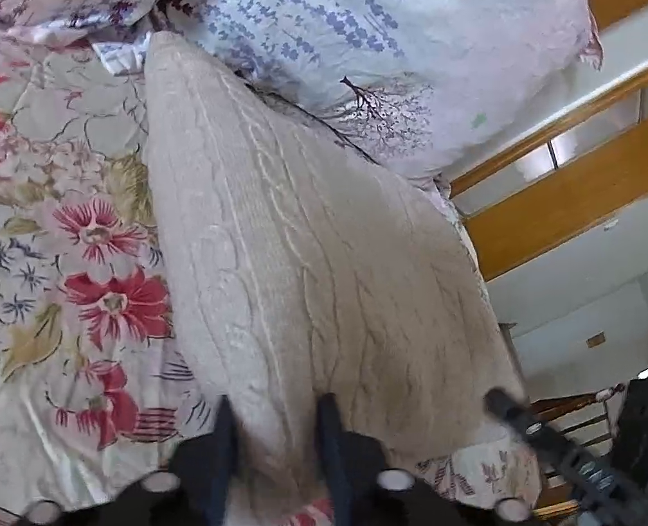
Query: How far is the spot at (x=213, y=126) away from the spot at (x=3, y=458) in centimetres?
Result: 14.0
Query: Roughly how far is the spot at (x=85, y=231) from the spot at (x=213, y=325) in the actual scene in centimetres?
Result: 7.1
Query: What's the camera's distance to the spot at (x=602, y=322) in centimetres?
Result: 342.7
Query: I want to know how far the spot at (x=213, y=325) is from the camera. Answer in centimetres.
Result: 11.8
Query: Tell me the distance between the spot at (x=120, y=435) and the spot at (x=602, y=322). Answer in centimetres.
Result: 453.5
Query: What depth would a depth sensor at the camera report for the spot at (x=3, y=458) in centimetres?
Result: 7.4
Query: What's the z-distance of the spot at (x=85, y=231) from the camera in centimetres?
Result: 13.7
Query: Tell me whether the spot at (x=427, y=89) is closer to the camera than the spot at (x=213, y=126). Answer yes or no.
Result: no
